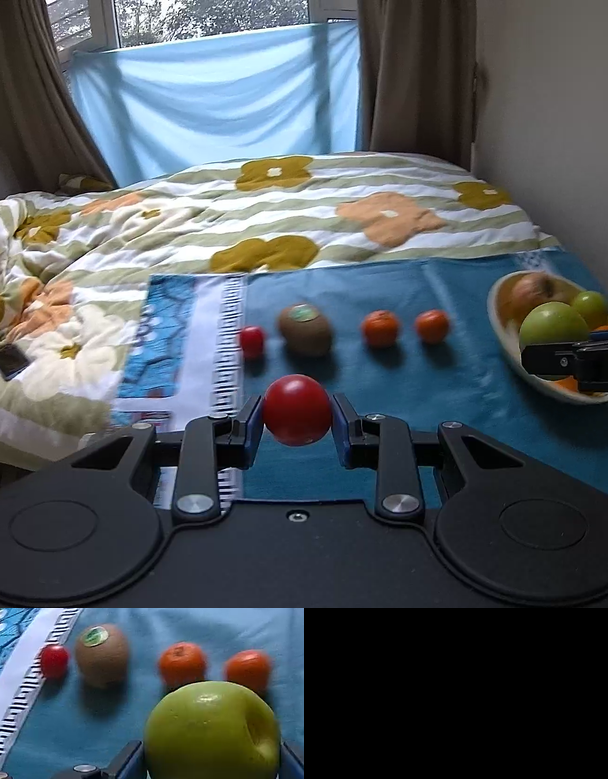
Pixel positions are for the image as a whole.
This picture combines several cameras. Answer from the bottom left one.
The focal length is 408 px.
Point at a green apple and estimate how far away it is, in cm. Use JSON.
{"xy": [213, 747], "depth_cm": 12.0}
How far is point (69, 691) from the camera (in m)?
0.35
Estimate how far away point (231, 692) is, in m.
0.13
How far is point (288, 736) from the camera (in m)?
0.28
